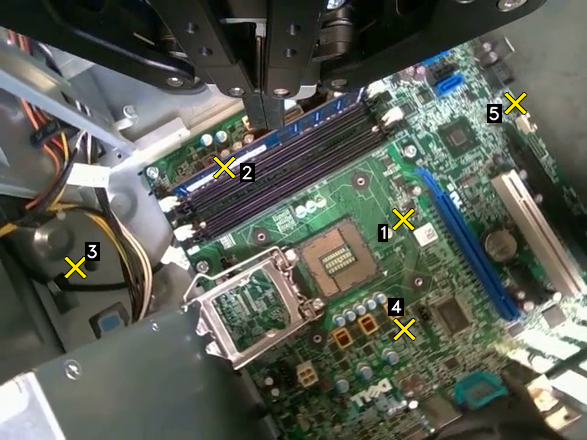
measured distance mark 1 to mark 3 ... 22.8cm
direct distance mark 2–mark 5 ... 19.9cm
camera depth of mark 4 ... 23.3cm
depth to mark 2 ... 22.1cm
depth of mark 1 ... 23.8cm
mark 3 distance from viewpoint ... 25.2cm
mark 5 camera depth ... 24.2cm
